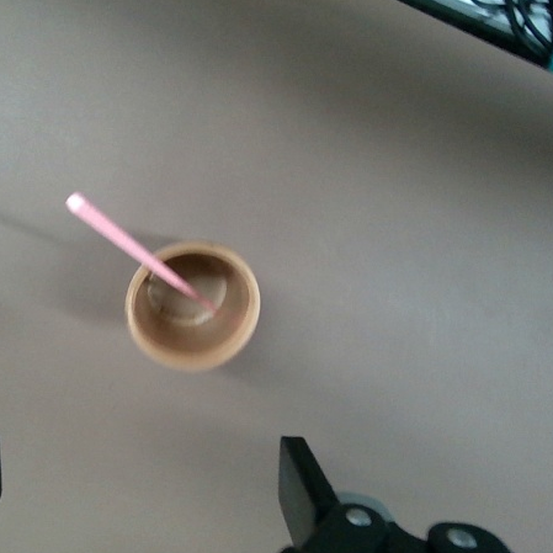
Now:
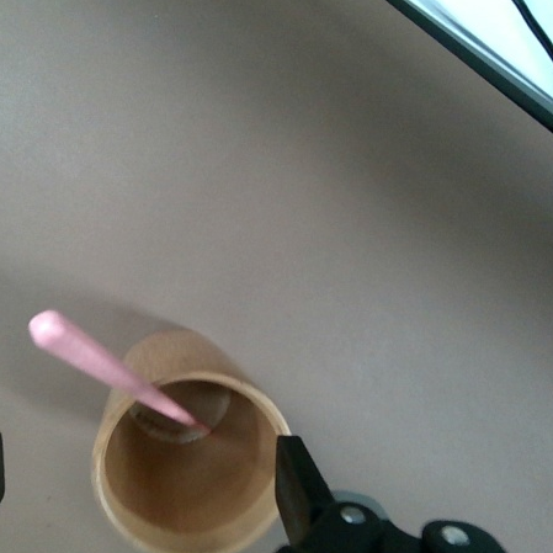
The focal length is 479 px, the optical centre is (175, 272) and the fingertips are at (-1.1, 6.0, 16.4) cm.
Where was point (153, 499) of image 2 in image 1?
[176, 347]
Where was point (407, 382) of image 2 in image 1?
[364, 248]
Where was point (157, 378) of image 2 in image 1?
[159, 253]
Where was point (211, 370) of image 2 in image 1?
[199, 244]
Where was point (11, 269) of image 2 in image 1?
[45, 223]
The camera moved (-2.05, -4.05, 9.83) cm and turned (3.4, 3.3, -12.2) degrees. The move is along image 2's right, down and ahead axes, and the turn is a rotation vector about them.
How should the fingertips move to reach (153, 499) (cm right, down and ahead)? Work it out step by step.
Same point in image 1: (176, 347)
Lens distortion: small
Without the rotation = (176, 347) rotated by (-3.4, -3.3, 12.2) degrees = (129, 372)
Parallax in y = 372 - 499 = -127 px
Pixels from centre = 372 - 272 = 100 px
Depth = (focal length · move down - pixels from centre · move ahead) / parallax = (479 · (-4.05) - 100 · 9.83) / (-127) = (-1939.95 - 983) / (-127) = -2922.95 / (-127) = 23.0 cm
Right of the camera = (x - centre x) · depth / focal length = (153 - 175) · 23.0 / 479 = -1.1 cm
Down from the camera = (y - centre y) · depth / focal length = (499 - 272) · 23.0 / 479 = 10.9 cm
From the fingertips = (right, down, depth) - fingertips = (-1.1, 10.9, 23.0) - (-1.1, 6.0, 16.4) = (0.0, 4.9, 6.6) cm
Between the fingers? no
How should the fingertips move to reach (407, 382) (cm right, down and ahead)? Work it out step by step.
Same point in image 1: (364, 248)
Lens distortion: small
Without the rotation = (364, 248) rotated by (-3.4, -3.3, 12.2) degrees = (331, 313)
Parallax in x = 331 - 407 = -76 px
Pixels from centre = 331 - 175 = 156 px
Depth = (focal length · move right - pixels from centre · move ahead) / parallax = (479 · (-2.05) - 156 · 9.83) / (-76) = (-981.95 - 1533.48) / (-76) = -2515.43 / (-76) = 33.1 cm
Right of the camera = (x - centre x) · depth / focal length = (407 - 175) · 33.1 / 479 = 16.0 cm
Down from the camera = (y - centre y) · depth / focal length = (382 - 272) · 33.1 / 479 = 7.6 cm
From the fingertips = (right, down, depth) - fingertips = (16.0, 7.6, 33.1) - (-1.1, 6.0, 16.4) = (17.1, 1.6, 16.7) cm
Between the fingers? no
